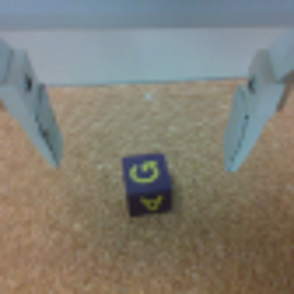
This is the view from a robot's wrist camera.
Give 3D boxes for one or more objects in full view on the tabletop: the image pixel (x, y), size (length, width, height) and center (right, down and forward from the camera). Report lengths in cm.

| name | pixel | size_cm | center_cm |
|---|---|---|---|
| purple letter cube | [148, 180] | [3.4, 3.4, 3.6] | [0.0, 3.1, 29.0] |

